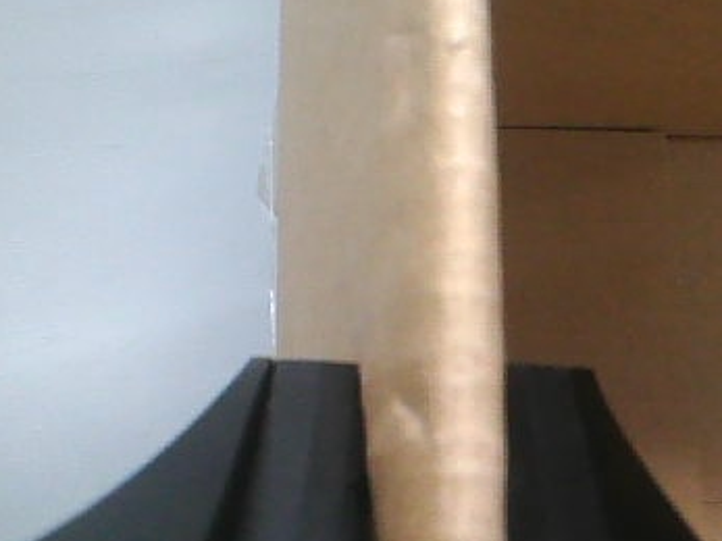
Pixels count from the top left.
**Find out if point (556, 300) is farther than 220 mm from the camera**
Yes

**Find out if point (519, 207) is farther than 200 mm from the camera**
Yes

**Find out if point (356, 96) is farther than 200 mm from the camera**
No

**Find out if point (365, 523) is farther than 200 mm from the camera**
No

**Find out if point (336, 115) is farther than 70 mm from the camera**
Yes

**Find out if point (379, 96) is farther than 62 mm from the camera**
Yes

